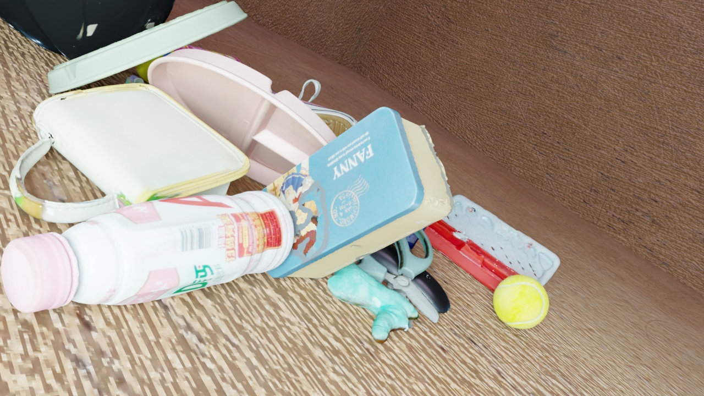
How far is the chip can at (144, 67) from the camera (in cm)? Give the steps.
Edge pixels: (125, 82), (233, 56)
True size across the view ≈ 18.7 cm
Apparent size = sqrt((233 - 125)^2 + (82 - 56)^2) = 111 px
Focal length ≈ 500 px
Depth = focal length * true size / apparent size = 500 * 18.7 / 111 = 84.2 cm
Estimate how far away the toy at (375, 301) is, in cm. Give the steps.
Edge pixels: (345, 266), (405, 330)
True size across the view ≈ 8.1 cm
Apparent size = sqrt((405 - 345)^2 + (330 - 266)^2) = 88 px
Depth = focal length * true size / apparent size = 500 * 8.1 / 88 = 46.0 cm
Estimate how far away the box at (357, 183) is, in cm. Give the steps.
Edge pixels: (269, 271), (447, 183)
True size across the view ≈ 16.6 cm
Apparent size = sqrt((447 - 269)^2 + (271 - 183)^2) = 199 px
Depth = focal length * true size / apparent size = 500 * 16.6 / 199 = 41.7 cm
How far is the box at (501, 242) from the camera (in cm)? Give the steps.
Edge pixels: (443, 218), (543, 285)
True size across the view ≈ 18.5 cm
Apparent size = sqrt((543 - 443)^2 + (285 - 218)^2) = 120 px
Depth = focal length * true size / apparent size = 500 * 18.5 / 120 = 77.1 cm
